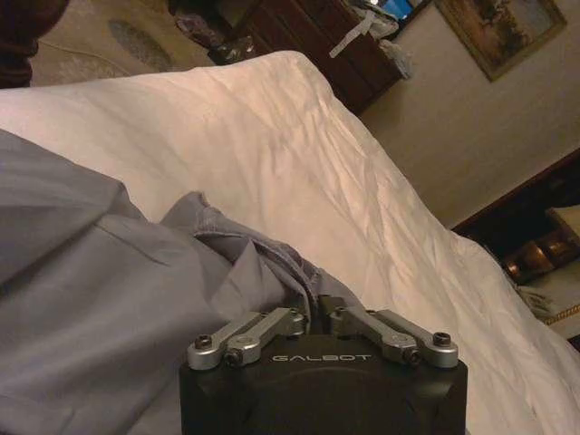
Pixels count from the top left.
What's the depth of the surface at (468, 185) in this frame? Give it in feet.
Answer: 11.5 feet
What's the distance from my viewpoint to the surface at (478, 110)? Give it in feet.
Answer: 10.5 feet
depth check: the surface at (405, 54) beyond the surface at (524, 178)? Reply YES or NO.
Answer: NO
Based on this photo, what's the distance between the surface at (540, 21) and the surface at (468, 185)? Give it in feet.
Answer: 4.7 feet
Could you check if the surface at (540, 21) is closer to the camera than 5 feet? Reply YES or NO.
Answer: NO
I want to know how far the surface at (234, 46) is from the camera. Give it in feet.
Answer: 8.9 feet
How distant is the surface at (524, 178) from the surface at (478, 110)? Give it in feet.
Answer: 2.7 feet
